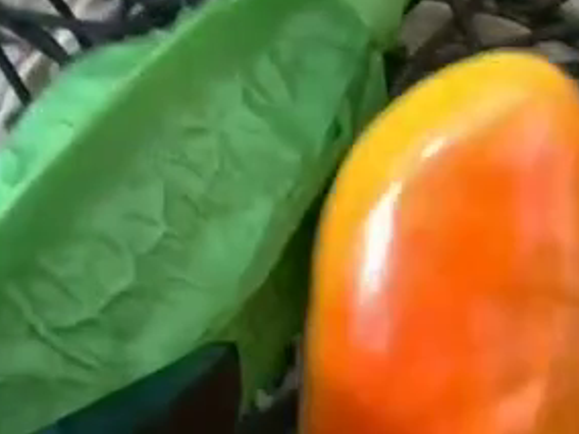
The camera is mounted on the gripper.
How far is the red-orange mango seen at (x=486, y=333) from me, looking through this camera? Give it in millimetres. Around 94 millimetres.
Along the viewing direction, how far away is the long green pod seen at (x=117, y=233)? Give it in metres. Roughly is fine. Around 0.11 metres.
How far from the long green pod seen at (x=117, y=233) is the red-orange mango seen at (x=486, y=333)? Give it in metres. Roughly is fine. Around 0.06 metres.
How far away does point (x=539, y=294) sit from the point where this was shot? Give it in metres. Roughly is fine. Around 0.09 metres.
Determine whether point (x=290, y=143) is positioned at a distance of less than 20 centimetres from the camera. Yes.
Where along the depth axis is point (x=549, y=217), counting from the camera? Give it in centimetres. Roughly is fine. Around 9 centimetres.
